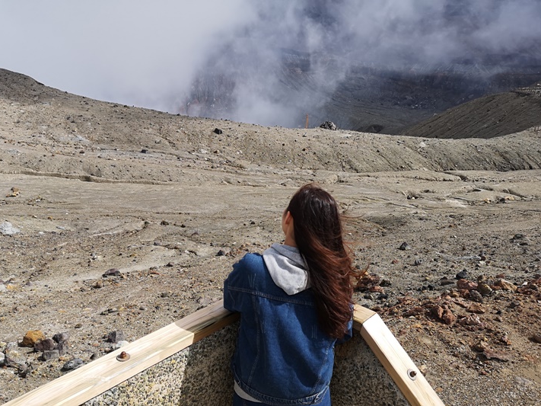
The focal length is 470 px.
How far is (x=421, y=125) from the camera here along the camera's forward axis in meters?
34.4

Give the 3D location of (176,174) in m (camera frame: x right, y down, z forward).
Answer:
(-2.75, -0.84, 13.69)

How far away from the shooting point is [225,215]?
10.4 m

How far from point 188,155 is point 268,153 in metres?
3.03

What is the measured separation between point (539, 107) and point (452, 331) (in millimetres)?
28789

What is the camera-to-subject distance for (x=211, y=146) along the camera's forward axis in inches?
688

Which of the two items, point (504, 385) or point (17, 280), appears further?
point (17, 280)

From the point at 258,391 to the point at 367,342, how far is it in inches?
21.5

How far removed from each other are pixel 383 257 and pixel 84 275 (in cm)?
413

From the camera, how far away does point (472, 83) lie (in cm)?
5544

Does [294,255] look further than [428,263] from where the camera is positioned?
No

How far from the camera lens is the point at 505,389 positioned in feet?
9.60

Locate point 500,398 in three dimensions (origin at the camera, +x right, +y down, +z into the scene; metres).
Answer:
(1.38, 1.17, 2.86)

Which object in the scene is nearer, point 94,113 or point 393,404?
point 393,404

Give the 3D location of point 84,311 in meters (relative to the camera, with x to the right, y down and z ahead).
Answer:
(-1.89, 1.09, 4.73)

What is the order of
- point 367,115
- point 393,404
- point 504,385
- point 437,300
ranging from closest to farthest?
1. point 393,404
2. point 504,385
3. point 437,300
4. point 367,115

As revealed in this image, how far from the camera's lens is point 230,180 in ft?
46.2

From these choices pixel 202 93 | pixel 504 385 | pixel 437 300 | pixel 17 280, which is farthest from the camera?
pixel 202 93

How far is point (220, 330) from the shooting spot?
2.07 m

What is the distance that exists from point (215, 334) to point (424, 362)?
179 centimetres

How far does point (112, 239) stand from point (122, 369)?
22.2ft

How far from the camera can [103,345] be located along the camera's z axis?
3933 millimetres

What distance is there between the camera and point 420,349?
11.1 feet
